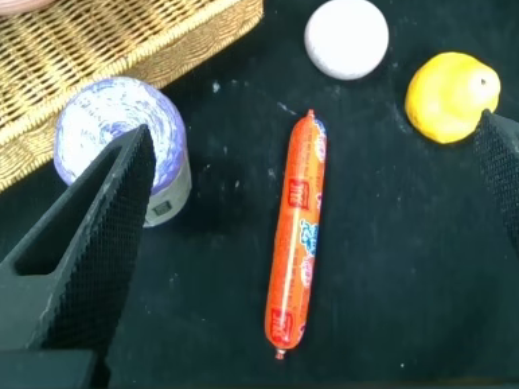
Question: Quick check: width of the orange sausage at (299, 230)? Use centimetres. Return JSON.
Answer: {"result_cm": 2.9}

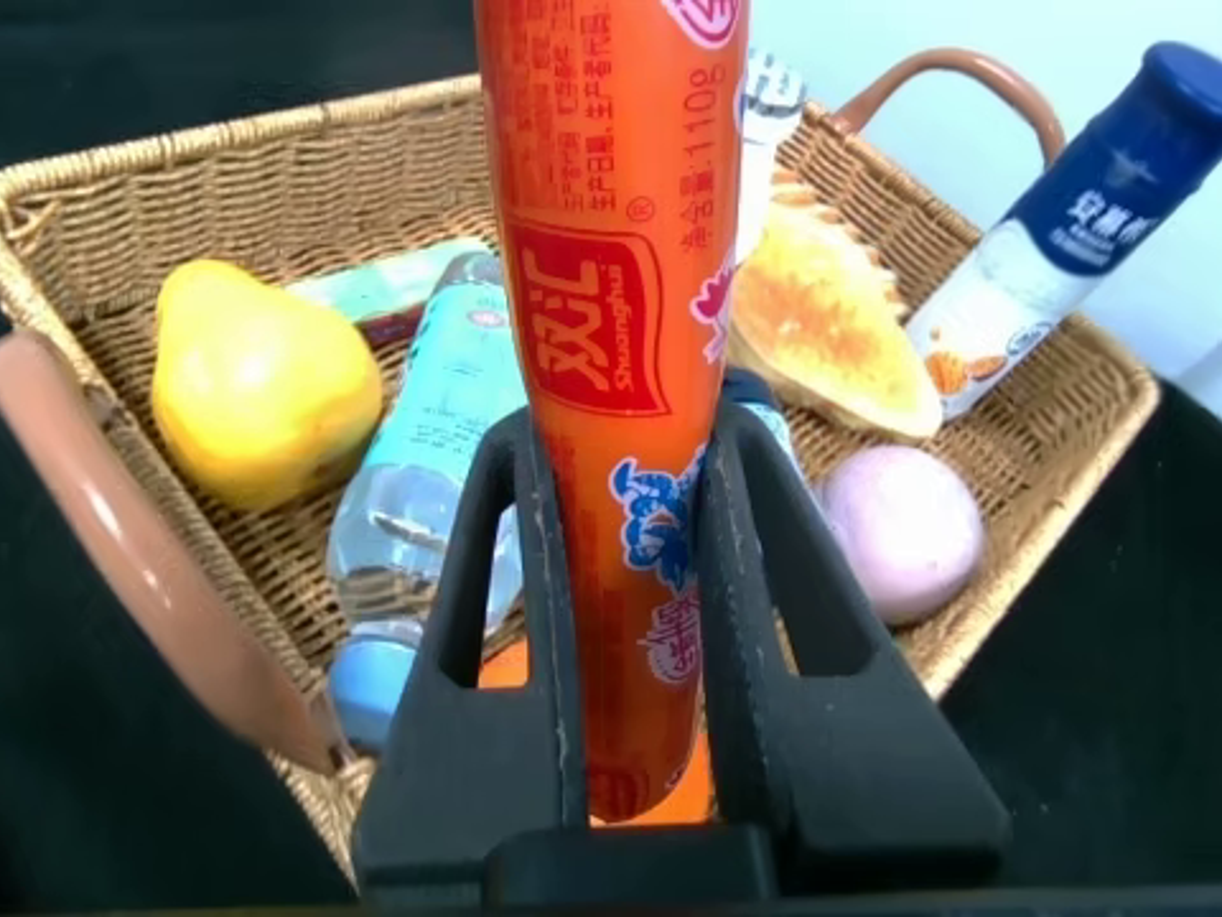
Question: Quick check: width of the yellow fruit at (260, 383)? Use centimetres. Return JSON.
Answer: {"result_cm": 6.6}

